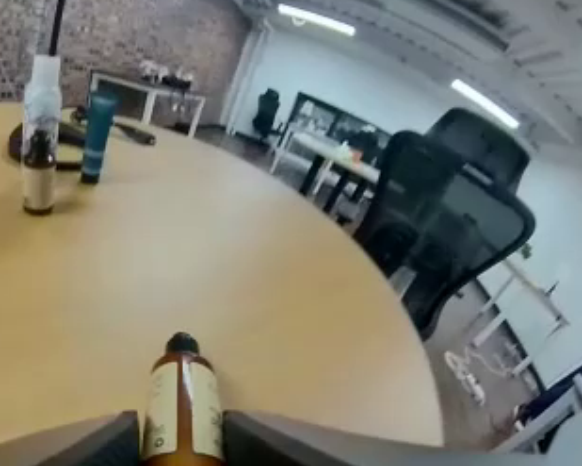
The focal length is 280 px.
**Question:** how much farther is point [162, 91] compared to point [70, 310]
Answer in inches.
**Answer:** Around 87.6 inches, I think.

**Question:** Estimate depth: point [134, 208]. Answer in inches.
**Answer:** Looks like 11.9 inches.

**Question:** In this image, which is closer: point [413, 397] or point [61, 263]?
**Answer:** Point [61, 263], it seems.

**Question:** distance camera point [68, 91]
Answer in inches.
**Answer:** The depth is 80.2 inches.

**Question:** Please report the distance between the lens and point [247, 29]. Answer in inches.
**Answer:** 217.2 inches, roughly.

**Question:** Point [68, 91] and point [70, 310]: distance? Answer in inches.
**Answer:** Close to 119.8 inches.

